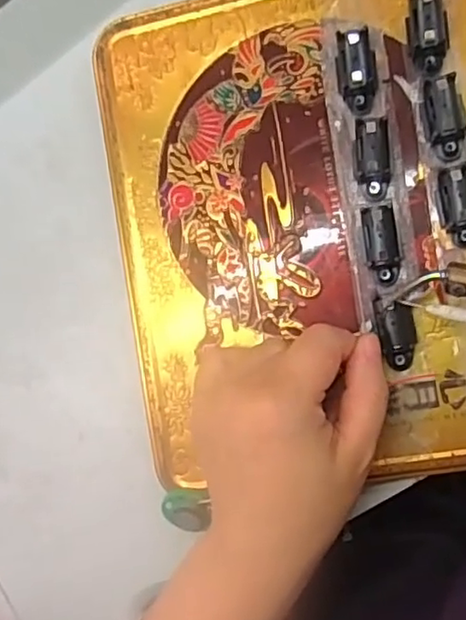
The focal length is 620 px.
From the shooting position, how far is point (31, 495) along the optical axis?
0.337 m

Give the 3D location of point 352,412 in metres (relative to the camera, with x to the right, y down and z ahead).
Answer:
(0.048, 0.041, 0.245)

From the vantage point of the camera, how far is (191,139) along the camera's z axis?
0.302m

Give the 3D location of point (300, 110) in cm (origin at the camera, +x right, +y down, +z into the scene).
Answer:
(3.2, -9.3, 28.9)

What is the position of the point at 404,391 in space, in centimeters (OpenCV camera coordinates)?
(7.7, 3.7, 27.3)

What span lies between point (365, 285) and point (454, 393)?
6.2cm

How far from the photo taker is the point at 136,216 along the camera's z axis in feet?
1.015

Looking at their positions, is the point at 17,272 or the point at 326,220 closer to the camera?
the point at 326,220

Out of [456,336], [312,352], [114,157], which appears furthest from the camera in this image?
[114,157]

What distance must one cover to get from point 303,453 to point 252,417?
0.077ft

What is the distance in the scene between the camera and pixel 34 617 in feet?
1.093

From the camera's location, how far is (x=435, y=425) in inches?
10.63

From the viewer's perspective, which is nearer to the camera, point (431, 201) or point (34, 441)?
point (431, 201)

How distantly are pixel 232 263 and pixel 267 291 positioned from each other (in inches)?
0.86

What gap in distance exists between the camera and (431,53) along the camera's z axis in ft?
0.881

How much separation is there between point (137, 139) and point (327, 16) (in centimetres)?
10.6

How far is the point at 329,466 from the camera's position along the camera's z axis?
0.235m

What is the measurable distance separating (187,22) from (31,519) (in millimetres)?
265

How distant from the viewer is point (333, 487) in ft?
0.783

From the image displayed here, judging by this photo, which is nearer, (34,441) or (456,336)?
(456,336)

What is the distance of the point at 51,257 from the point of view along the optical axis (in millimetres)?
334

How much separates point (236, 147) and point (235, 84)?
3.0 cm

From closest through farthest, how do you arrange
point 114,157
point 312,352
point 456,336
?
point 312,352 < point 456,336 < point 114,157
